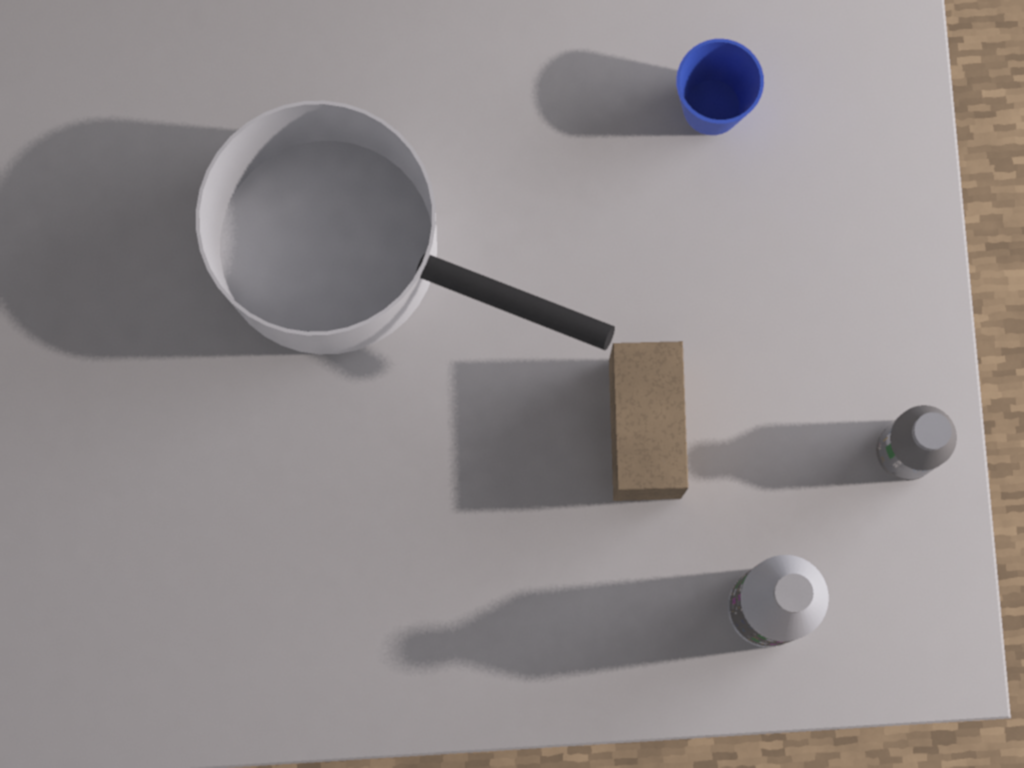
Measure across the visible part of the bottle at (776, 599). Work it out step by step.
Real size ≈ 6.6 cm
Edge pixels: (762, 562), (793, 640)
Size in the image = √((793 - 762)² + (640 - 562)²) = 84 px
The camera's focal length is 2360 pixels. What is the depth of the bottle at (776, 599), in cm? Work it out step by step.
Depth = focal length · real size / size in the image = 2360 · 6.6 / 84 = 185.4 cm
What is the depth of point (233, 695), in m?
2.021
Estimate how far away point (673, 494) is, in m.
2.002
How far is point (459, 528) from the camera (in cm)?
204.2
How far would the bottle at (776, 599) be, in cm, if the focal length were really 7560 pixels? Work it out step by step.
Depth = focal length · real size / size in the image = 7560 · 6.6 / 84 = 594.0 cm
